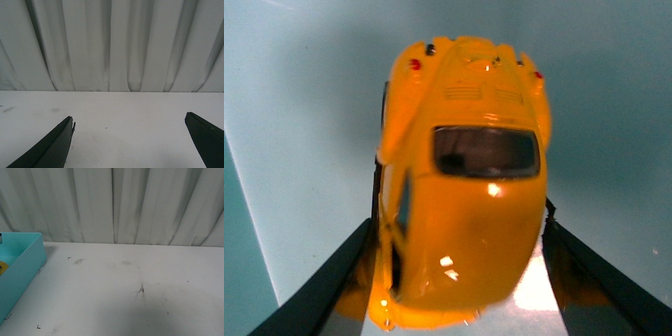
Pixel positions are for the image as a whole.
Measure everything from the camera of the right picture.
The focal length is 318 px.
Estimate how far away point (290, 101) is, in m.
0.16
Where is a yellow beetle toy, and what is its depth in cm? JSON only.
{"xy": [469, 173], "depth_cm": 7.1}
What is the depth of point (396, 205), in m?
0.08
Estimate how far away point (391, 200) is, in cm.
8.1
